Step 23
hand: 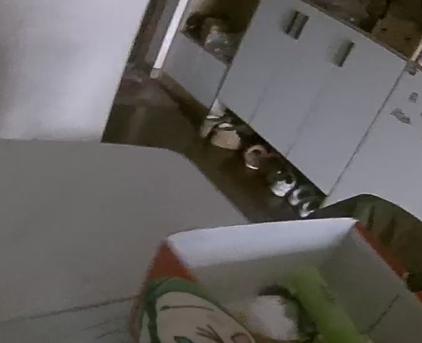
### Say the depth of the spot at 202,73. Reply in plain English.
Depth: 2.92 m.

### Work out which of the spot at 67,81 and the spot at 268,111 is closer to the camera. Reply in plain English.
The spot at 67,81, it seems.

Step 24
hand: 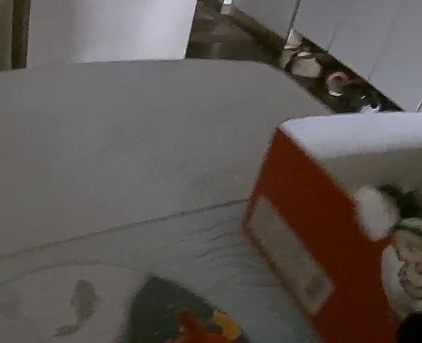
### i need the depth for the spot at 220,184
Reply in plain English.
Its depth is about 0.44 m.

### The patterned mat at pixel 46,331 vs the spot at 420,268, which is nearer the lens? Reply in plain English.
The spot at 420,268, it seems.

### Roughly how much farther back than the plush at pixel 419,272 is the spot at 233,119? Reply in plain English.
About 0.39 m further away.

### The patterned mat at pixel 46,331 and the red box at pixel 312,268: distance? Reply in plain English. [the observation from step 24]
Roughly 0.19 m in a straight line.

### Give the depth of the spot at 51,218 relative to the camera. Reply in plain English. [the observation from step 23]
0.48 m.

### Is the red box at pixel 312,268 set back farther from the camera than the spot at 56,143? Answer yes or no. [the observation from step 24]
No.

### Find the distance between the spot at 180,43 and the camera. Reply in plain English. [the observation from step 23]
That's 3.06 m.

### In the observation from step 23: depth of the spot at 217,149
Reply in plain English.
2.65 m or so.

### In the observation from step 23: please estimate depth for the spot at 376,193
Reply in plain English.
Estimated at 2.04 m.

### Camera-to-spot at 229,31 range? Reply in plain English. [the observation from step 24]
Depth: 2.89 m.

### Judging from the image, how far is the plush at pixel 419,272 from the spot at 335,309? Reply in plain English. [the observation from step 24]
roughly 0.17 m

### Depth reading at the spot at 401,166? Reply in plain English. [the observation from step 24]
0.47 m.

